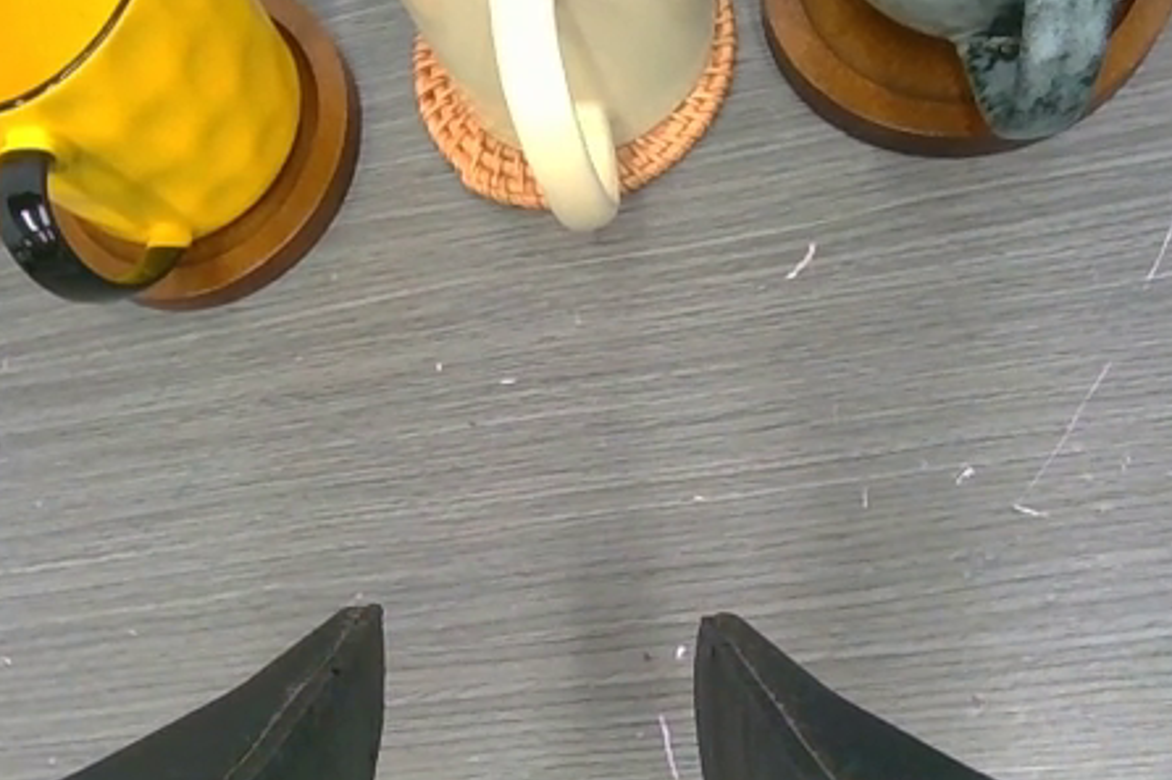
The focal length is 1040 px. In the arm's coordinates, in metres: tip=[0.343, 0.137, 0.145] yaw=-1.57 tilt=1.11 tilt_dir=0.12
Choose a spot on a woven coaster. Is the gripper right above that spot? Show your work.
Woven coaster: pixel (492, 169)
Spot straight below the gripper: (658, 682)
Offset right in the image ≈ -0.043 m
Offset up in the image ≈ 0.149 m
Image right, in the arm's axes = (cos(yaw), sin(yaw)) = (cos(-1.57), sin(-1.57)) = (0.001, -1.000)
Image up, in the arm's axes = (-sin(yaw), cos(yaw)) = (1.000, 0.001)
Move = offset right × image right + offset up × image up = -0.043 × (0.001, -1.000) + 0.149 × (1.000, 0.001) = (0.149, 0.043) m
Goal = tip + move = (0.343, 0.137) + (0.149, 0.043) = (0.492, 0.180) m
Length of the move = √(0.149² + 0.043²) = 0.155 m
Lined up (within 0.02 m)? 0.155 ≥ 0.02, so no
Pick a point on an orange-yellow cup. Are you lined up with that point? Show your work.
Orange-yellow cup: pixel (53, 14)
Spot straight below the gripper: (658, 682)
Offset right in the image ≈ -0.161 m
Offset up in the image ≈ 0.189 m
Image right, in the arm's axes = (cos(yaw), sin(yaw)) = (cos(-1.57), sin(-1.57)) = (0.001, -1.000)
Image up, in the arm's axes = (-sin(yaw), cos(yaw)) = (1.000, 0.001)
Move = offset right × image right + offset up × image up = -0.161 × (0.001, -1.000) + 0.189 × (1.000, 0.001) = (0.189, 0.161) m
Goal = tip + move = (0.343, 0.137) + (0.189, 0.161) = (0.532, 0.298) m
Length of the move = √(0.189² + 0.161²) = 0.248 m
Lined up (within 0.02 m)? 0.248 ≥ 0.02, so no
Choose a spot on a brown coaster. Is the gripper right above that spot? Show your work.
Brown coaster: pixel (884, 80)
Spot straight below the gripper: (658, 682)
Offset right in the image ≈ 0.067 m
Offset up in the image ≈ 0.157 m
Image right, in the arm's axes = (cos(yaw), sin(yaw)) = (cos(-1.57), sin(-1.57)) = (0.001, -1.000)
Image up, in the arm's axes = (-sin(yaw), cos(yaw)) = (1.000, 0.001)
Move = offset right × image right + offset up × image up = 0.067 × (0.001, -1.000) + 0.157 × (1.000, 0.001) = (0.157, -0.067) m
Goal = tip + move = (0.343, 0.137) + (0.157, -0.067) = (0.500, 0.070) m
Length of the move = √(0.157² + (-0.067)²) = 0.171 m
Lined up (within 0.02 m)? 0.171 ≥ 0.02, so no
